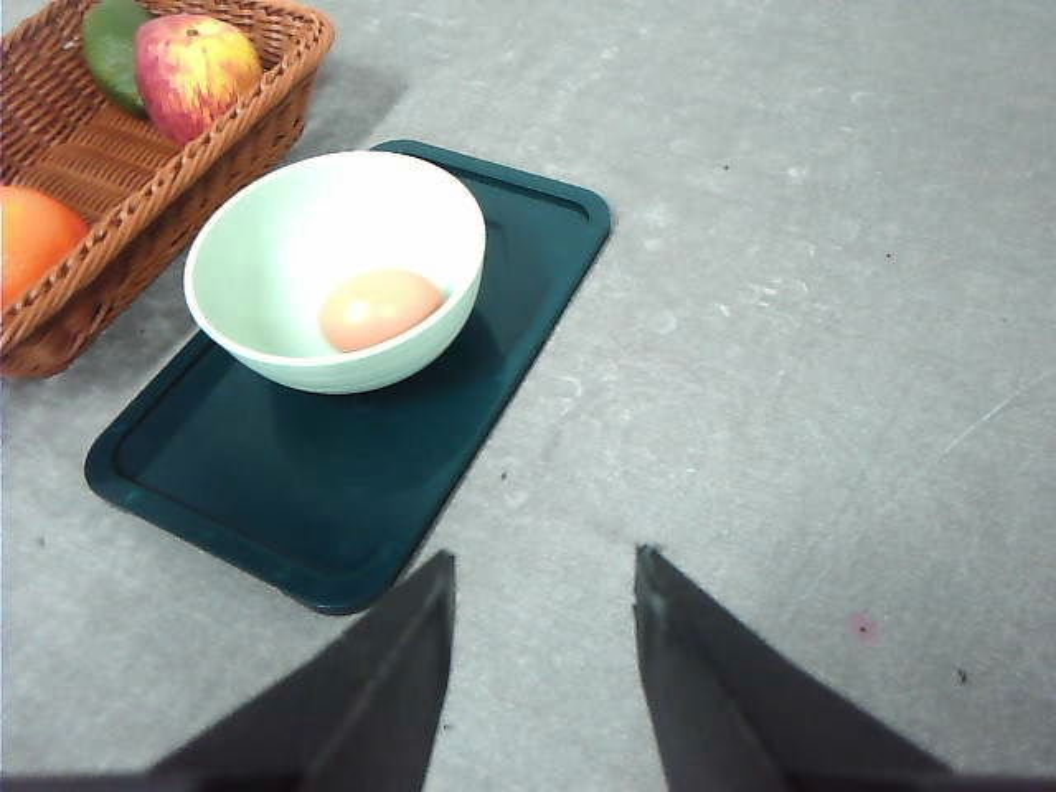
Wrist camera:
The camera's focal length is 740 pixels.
In the depth comparison of the egg and the apple, the closer one is the egg.
The bowl is at a depth of 37.6 centimetres.
Width-wise, the bowl comes in at 12.9 centimetres.
When the tray seen at [314, 490] and the green avocado are compared by camera distance, the farther is the green avocado.
In the real scene, the green avocado seen at [119, 53] and the bowl seen at [327, 218] are separated by 19.5 centimetres, point to point.
